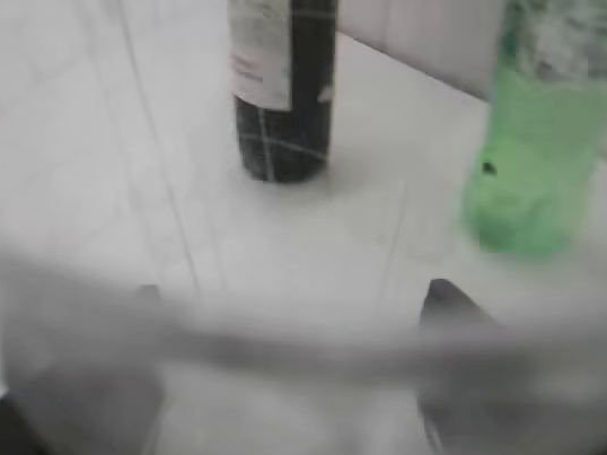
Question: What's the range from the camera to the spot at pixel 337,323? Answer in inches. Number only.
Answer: 9.5

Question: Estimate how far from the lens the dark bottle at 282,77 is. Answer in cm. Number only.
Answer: 28.6

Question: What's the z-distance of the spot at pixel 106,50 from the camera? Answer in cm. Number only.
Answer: 49.7

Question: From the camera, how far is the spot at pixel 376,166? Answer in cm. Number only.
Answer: 34.9

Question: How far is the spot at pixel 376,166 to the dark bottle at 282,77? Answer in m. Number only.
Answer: 0.093

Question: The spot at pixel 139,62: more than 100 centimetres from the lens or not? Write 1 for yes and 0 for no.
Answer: 0

